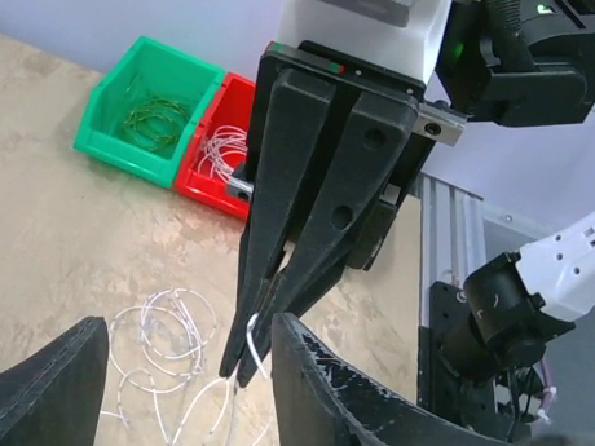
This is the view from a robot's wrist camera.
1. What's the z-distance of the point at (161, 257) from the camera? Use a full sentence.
The range from the camera to the point at (161, 257) is 57.9 cm.
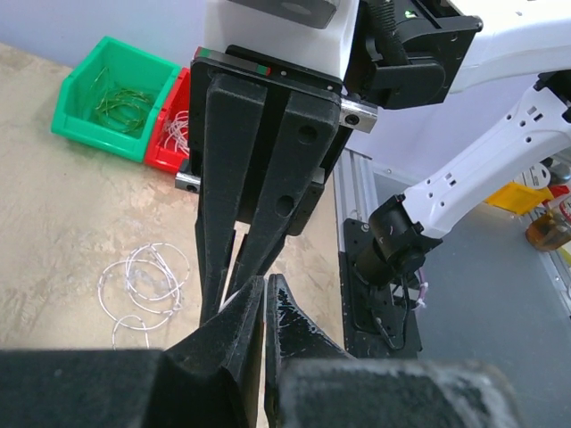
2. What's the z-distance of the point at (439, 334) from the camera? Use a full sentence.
The range from the camera to the point at (439, 334) is 57.7 cm.
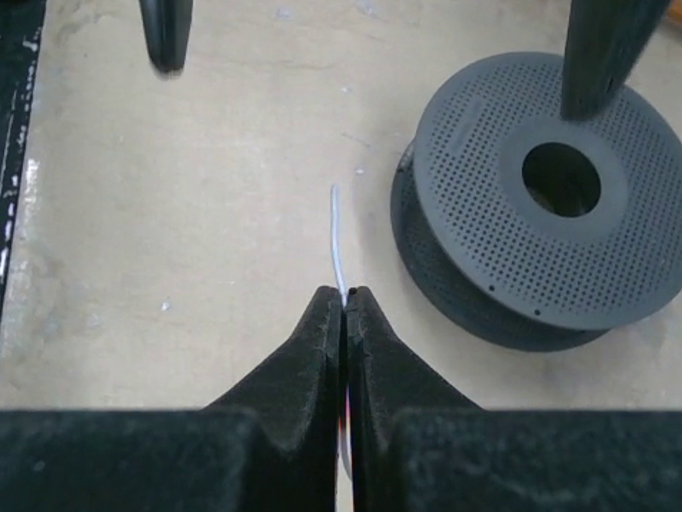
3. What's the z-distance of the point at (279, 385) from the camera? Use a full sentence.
The range from the camera to the point at (279, 385) is 8.8 cm.
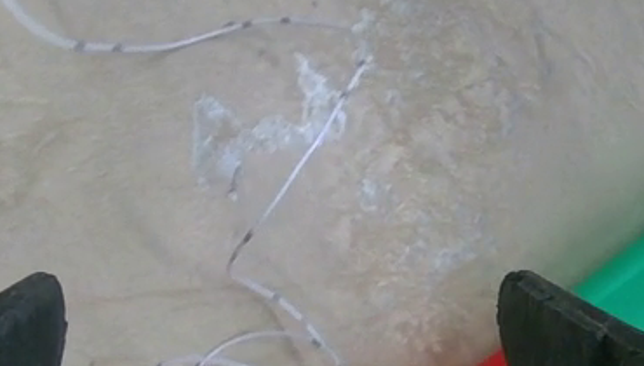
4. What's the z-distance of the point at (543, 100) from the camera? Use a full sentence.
The range from the camera to the point at (543, 100) is 30.3 cm.
